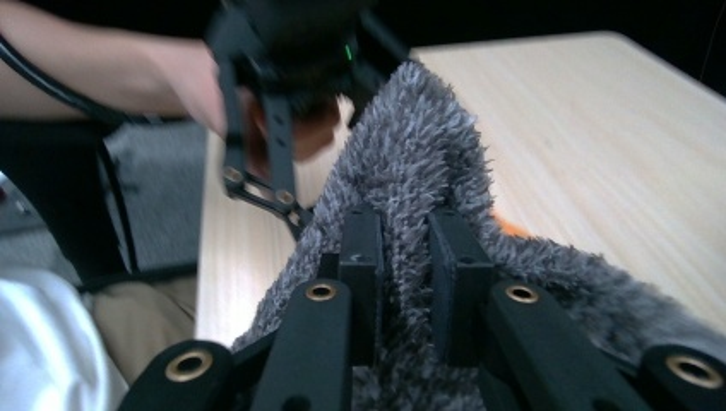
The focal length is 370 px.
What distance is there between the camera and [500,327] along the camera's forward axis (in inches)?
2.41

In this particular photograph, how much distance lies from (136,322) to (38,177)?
0.646 feet

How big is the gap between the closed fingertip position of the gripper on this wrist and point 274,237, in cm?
20.3

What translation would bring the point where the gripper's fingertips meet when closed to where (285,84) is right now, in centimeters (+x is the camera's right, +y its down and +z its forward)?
(-4.2, -6.1, 4.9)

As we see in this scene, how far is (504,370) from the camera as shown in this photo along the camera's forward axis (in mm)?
61

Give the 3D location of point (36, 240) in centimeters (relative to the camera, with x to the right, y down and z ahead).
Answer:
(-99.5, 10.4, 112.8)

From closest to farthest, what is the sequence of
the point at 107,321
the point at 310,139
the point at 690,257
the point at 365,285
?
the point at 365,285 → the point at 310,139 → the point at 690,257 → the point at 107,321

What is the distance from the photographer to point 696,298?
0.266 metres

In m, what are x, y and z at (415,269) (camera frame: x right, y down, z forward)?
(0.013, 0.015, 0.088)

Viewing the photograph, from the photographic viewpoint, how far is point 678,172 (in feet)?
1.175

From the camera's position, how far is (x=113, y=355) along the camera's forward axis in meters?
0.308

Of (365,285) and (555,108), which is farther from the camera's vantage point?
(555,108)

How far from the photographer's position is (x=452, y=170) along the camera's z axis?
3.66 inches

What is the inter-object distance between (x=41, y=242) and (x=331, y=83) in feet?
4.466

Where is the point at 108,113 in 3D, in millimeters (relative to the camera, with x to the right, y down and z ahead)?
(-203, -74, 295)

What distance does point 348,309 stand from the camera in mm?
63

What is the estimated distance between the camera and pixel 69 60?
263 millimetres

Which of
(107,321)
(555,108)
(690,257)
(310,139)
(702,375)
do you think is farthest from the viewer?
(555,108)

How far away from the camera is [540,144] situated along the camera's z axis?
1.259ft

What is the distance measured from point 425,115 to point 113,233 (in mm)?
520

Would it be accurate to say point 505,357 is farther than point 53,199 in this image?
No

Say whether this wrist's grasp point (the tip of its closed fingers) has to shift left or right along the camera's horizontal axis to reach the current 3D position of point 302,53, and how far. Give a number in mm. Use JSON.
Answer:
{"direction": "left", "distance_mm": 36}

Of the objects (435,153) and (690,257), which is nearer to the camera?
(435,153)

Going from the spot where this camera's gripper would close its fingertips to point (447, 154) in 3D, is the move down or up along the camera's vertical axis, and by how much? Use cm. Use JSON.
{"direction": "up", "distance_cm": 2.1}

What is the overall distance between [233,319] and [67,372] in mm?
134

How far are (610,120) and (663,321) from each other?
0.417m

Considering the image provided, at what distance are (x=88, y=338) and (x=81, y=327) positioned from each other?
1.3 cm
